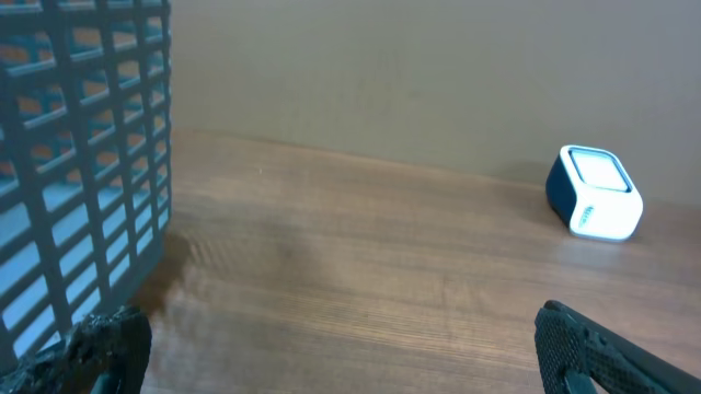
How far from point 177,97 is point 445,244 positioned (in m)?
0.51

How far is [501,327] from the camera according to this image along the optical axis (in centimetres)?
32.8

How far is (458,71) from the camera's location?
21.50 inches

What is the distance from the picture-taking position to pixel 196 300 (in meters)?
0.31

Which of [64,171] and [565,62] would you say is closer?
[64,171]

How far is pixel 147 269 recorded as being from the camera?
12.68 inches

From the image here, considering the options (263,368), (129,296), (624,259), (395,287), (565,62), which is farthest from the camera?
(565,62)

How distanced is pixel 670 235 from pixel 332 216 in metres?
0.50

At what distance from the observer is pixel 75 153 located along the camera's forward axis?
188mm

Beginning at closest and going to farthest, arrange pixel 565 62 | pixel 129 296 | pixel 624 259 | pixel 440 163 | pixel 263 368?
pixel 263 368 → pixel 129 296 → pixel 624 259 → pixel 565 62 → pixel 440 163

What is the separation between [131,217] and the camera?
10.29 inches

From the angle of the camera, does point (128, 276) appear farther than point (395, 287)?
No

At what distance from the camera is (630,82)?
0.53 metres

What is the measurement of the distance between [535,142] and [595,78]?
123 mm

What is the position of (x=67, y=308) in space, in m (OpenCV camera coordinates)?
(-0.170, 0.066, 0.209)

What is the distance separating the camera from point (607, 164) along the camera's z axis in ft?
1.68

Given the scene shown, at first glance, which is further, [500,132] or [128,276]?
[500,132]

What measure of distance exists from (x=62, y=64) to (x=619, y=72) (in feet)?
2.15

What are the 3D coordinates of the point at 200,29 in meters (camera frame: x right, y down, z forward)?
(-0.237, -0.265, 0.553)

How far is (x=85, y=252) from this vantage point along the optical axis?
0.22 meters

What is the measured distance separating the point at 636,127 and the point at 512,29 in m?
0.26

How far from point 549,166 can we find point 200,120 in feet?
2.01

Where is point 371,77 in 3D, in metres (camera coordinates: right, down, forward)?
(0.031, -0.192, 0.564)
